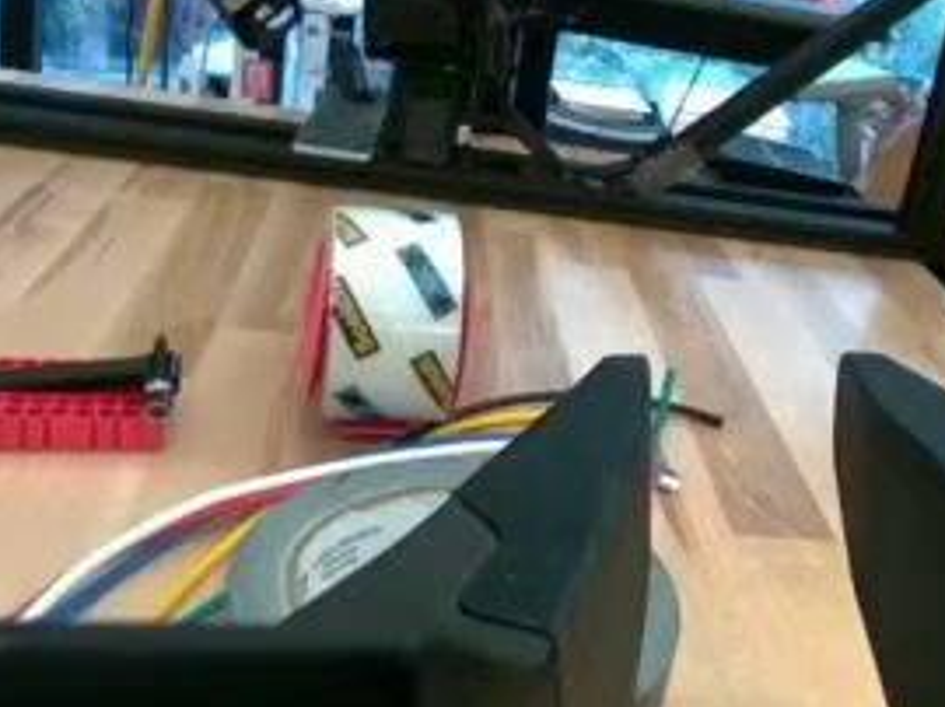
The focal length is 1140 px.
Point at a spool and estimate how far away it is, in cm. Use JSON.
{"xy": [386, 302], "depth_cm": 41.2}
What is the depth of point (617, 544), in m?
0.077
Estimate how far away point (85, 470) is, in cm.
40.1
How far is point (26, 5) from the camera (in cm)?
205.5
